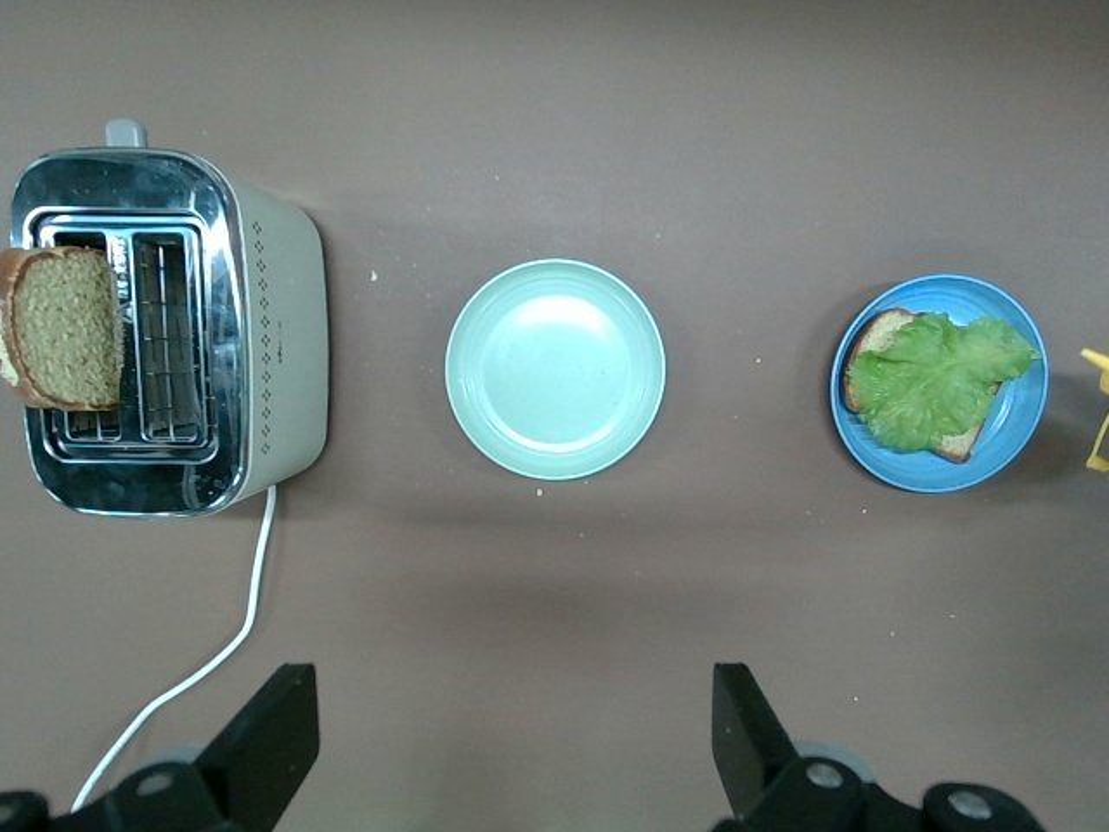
Scanning this image left to right, as in English, would you reach the toaster before or after the centre? before
Of two statements, 'the toaster is left of the centre' and 'the toaster is right of the centre', which is false, the first or the second? the second
Suppose two copies of the lettuce slid sideways at the same speed in opposite directions. Which way, left or right, is the one that exits the photo first going? right
Which thirds line could the blue plate near [967, 299] reach without crossing the centre of the frame: left or right? right
After exchanging the two side halves of this picture, would the right half contain the lettuce? no
